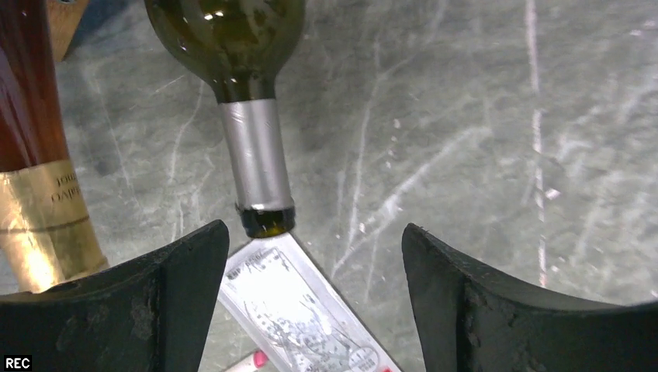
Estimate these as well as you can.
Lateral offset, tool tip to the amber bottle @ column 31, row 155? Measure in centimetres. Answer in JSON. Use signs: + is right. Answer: {"right_cm": -9.9}
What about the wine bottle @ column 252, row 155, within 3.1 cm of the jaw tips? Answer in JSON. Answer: {"answer": false}
